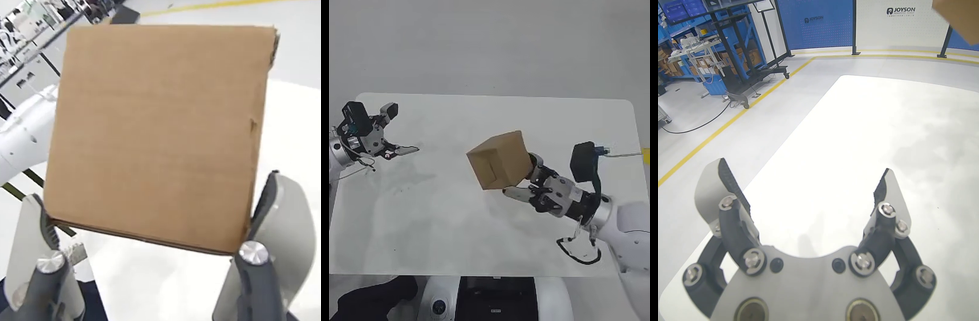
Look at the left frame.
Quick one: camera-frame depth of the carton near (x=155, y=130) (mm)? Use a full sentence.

The distance between the lens and the carton near (x=155, y=130) is 100 mm.

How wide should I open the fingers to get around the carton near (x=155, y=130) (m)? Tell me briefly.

The width of the carton near (x=155, y=130) is 0.077 m.

